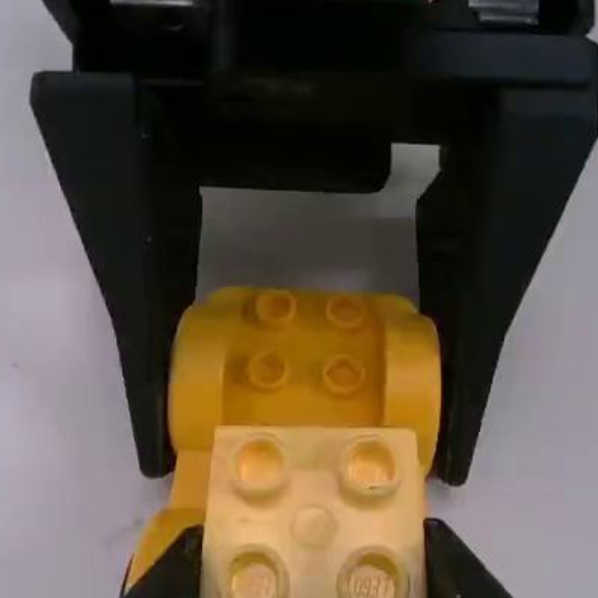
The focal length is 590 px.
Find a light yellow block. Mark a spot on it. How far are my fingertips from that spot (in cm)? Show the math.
Where the fingertips would meet: at (314, 554), depth: about 9.5 cm
Light yellow block: at (314, 583), depth: about 8.0 cm
Forward = object depth - fingertip depth = 8.0 - 9.5 = -1.5 cm
Right of the fingertips: about 0.0 cm
Down from the fingertips: about -0.1 cm
Distance = sqrt(forward^2 + right^2 + down^2) = sqrt((-1.5)^2 + 0.0^2 + (-0.1)^2) = 1.5 cm
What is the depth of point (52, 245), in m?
0.174
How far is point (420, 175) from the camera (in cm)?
18.9
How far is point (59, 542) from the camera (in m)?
0.133
